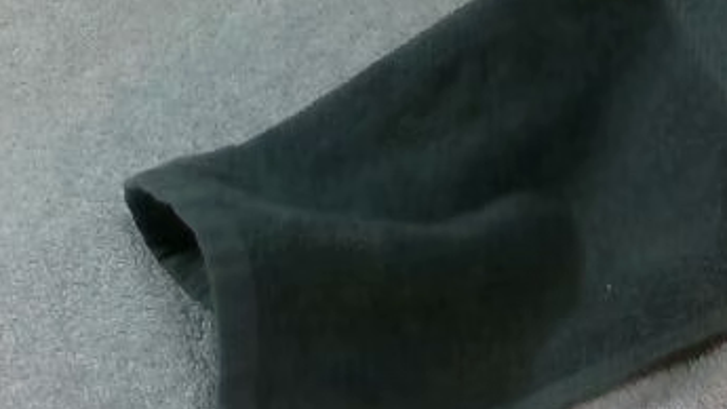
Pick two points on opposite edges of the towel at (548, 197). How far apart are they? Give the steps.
Real span: about 13.8 cm
Opposite edges: (446, 20), (646, 367)
Span in the image = sqrt((646 - 446)^2 + (367 - 20)^2) = 401 px
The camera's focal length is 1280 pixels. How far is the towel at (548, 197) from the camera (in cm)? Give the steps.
Depth = focal length * real span / span in the image = 1280 * 13.8 / 401 = 44.0 cm
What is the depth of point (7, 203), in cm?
46.1
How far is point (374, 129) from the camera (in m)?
0.449
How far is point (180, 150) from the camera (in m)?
0.479
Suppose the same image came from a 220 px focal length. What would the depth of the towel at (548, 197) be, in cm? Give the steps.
Depth = focal length * real span / span in the image = 220 * 13.8 / 401 = 7.6 cm
